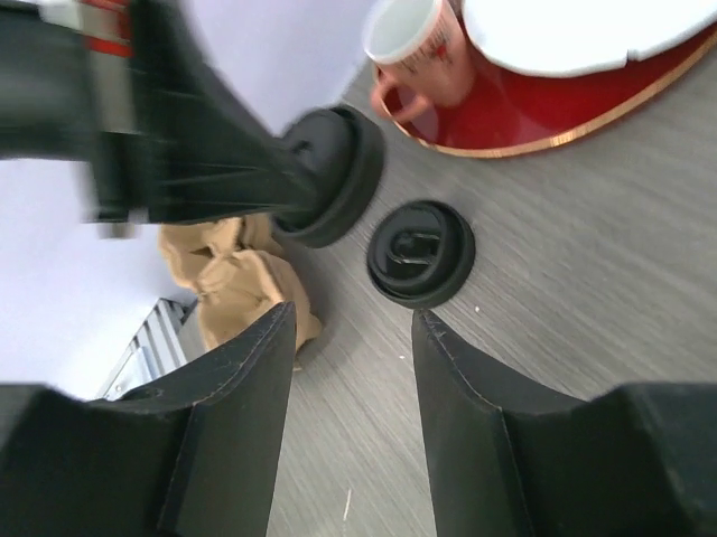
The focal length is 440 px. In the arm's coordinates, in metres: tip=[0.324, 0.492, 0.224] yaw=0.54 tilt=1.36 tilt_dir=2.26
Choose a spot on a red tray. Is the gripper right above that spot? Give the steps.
Red tray: pixel (513, 114)
Spot straight below the gripper: (527, 394)
Error right in the picture ≈ 0.029 m, after correcting for the viewing angle (in raw pixels, the point is left of the landing spot)
Error up in the picture ≈ 0.214 m
Picture right, in the arm's axes = (cos(yaw), sin(yaw)) = (cos(0.54), sin(0.54)) = (0.858, 0.514)
Picture up, in the arm's axes = (-sin(yaw), cos(yaw)) = (-0.514, 0.858)
Move = error right · picture right + error up · picture up = 0.029 · (0.858, 0.514) + 0.214 · (-0.514, 0.858) = (-0.085, 0.199) m
Goal = tip + move = (0.324, 0.492) + (-0.085, 0.199) = (0.239, 0.691) m
Distance to move = √((-0.085)² + 0.199²) = 0.216 m
Lined up (within 0.02 m)? 0.216 ≥ 0.02, so no
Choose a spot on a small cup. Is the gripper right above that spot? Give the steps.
Small cup: pixel (415, 39)
Spot straight below the gripper: (527, 394)
Error right in the picture ≈ -0.009 m
Error up in the picture ≈ 0.235 m
Picture right, in the arm's axes = (cos(yaw), sin(yaw)) = (cos(0.54), sin(0.54)) = (0.858, 0.514)
Picture up, in the arm's axes = (-sin(yaw), cos(yaw)) = (-0.514, 0.858)
Move = error right · picture right + error up · picture up = -0.009 · (0.858, 0.514) + 0.235 · (-0.514, 0.858) = (-0.129, 0.197) m
Goal = tip + move = (0.324, 0.492) + (-0.129, 0.197) = (0.195, 0.689) m
Distance to move = √((-0.129)² + 0.197²) = 0.235 m
Lined up (within 0.02 m)? 0.235 ≥ 0.02, so no
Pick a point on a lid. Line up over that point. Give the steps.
Lid: pixel (421, 248)
Spot straight below the gripper: (527, 394)
Error right in the picture ≈ -0.052 m
Error up in the picture ≈ 0.109 m
Picture right, in the arm's axes = (cos(yaw), sin(yaw)) = (cos(0.54), sin(0.54)) = (0.858, 0.514)
Picture up, in the arm's axes = (-sin(yaw), cos(yaw)) = (-0.514, 0.858)
Move = error right · picture right + error up · picture up = -0.052 · (0.858, 0.514) + 0.109 · (-0.514, 0.858) = (-0.101, 0.067) m
Goal = tip + move = (0.324, 0.492) + (-0.101, 0.067) = (0.223, 0.559) m
Distance to move = √((-0.101)² + 0.067²) = 0.121 m
Lined up already (within 0.02 m)? 0.121 ≥ 0.02, so no
